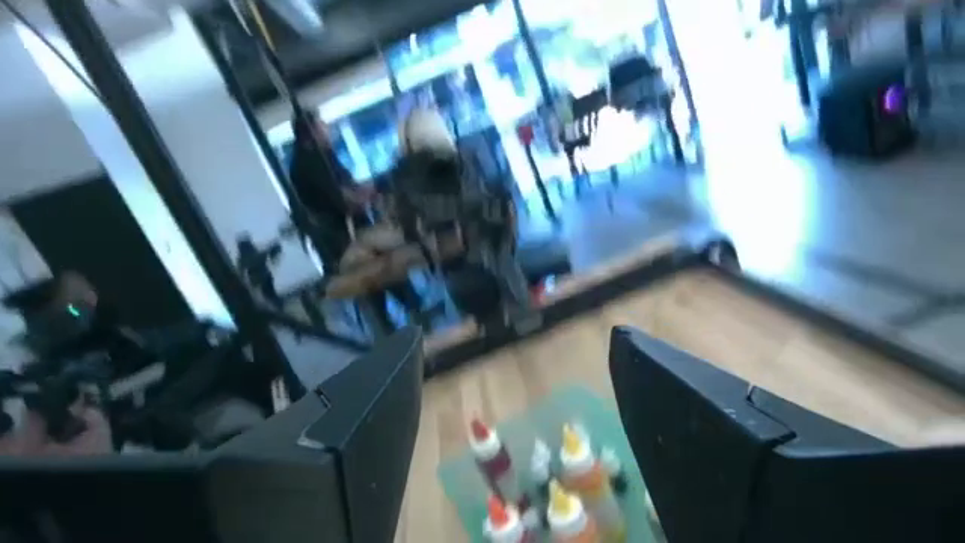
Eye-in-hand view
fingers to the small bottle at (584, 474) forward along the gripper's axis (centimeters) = 21.9
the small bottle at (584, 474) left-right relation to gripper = right
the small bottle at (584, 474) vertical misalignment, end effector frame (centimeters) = 24.0 down
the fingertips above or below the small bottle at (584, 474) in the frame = above
